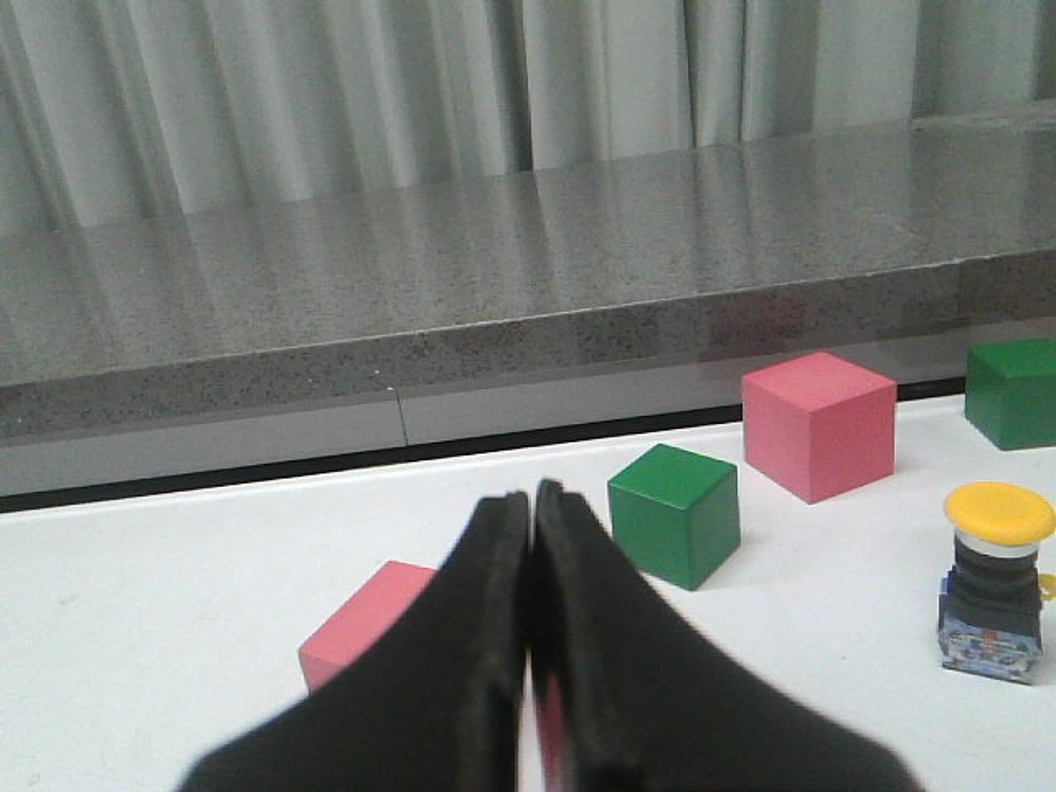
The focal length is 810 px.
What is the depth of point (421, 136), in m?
1.122
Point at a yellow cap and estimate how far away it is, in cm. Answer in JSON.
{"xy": [999, 512], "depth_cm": 31.8}
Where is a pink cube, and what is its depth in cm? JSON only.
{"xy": [819, 411], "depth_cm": 44.2}
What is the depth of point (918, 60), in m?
1.104
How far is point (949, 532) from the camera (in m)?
0.425
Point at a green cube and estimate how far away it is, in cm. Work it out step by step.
Position in the image: (672, 499)
Endpoints: (674, 447), (674, 583)
Apparent span = 583 - 447 = 136 px
Real span ≈ 7.0 cm
Distance from the camera = focal length × real span / apparent span = 810 × 7.0 / 136 = 41.7 cm
